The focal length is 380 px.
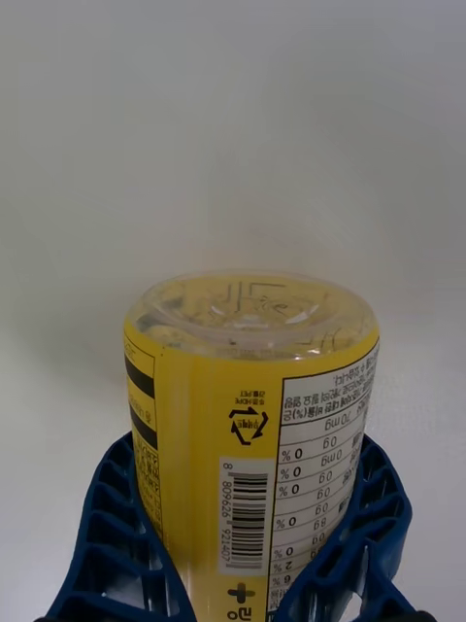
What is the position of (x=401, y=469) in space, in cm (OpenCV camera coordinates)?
(6.7, 6.1, 14.8)

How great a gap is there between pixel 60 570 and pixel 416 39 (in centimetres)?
25.9

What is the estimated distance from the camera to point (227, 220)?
0.128 meters

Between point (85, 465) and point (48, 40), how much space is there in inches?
6.25

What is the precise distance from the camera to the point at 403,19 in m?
0.106

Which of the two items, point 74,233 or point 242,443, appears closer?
point 242,443

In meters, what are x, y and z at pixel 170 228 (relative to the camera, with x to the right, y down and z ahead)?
(-0.020, -0.029, 0.131)

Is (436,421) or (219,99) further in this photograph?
(436,421)

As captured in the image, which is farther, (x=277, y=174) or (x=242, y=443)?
(x=277, y=174)

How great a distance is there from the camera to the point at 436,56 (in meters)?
0.108

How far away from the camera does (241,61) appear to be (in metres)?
0.114

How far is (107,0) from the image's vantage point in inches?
4.44

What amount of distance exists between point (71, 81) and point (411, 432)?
17.0 cm

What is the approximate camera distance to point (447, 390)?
0.448 ft

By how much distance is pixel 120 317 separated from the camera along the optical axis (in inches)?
5.62

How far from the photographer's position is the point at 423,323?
0.428 ft

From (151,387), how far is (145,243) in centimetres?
6.6

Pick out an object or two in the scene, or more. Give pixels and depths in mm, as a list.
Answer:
- PET bottle (252, 408): 76 mm
